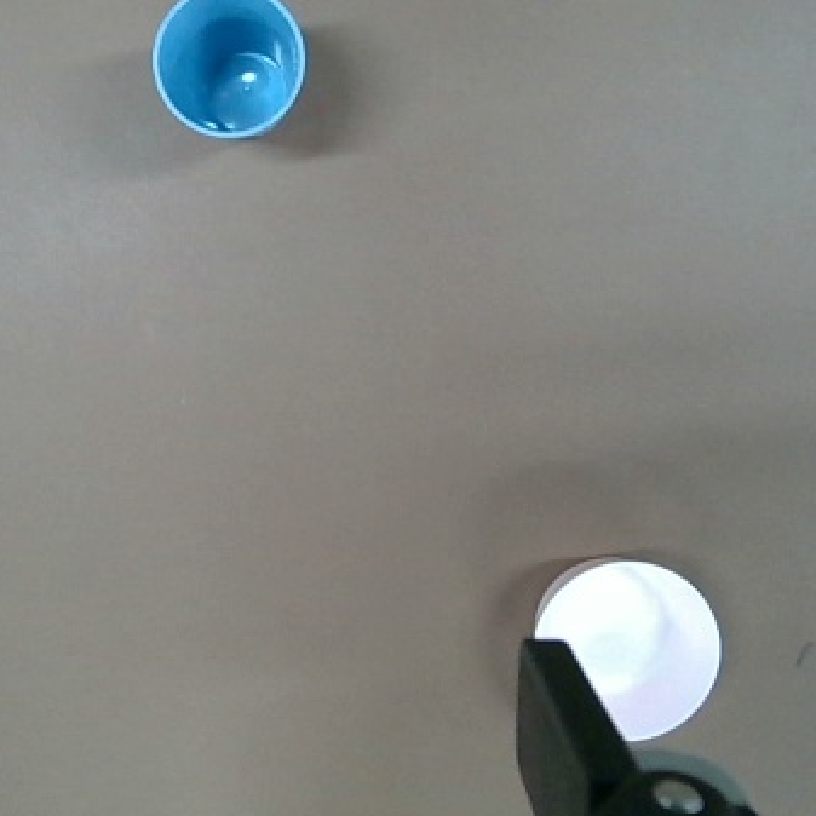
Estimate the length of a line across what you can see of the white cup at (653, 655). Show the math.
Actual span ≈ 12.4 cm
Opposite edges: (573, 566), (701, 708)
Span in pixels = sqrt((701 - 573)^2 + (708 - 566)^2) = 191 px
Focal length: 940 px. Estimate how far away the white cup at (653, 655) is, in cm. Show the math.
Depth = focal length * actual span / span in pixels = 940 * 12.4 / 191 = 61.0 cm
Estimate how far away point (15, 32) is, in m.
0.61
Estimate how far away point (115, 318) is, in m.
0.63
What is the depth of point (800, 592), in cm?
63.0
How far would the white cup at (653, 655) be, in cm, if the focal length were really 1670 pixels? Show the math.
Depth = focal length * actual span / span in pixels = 1670 * 12.4 / 191 = 108.4 cm
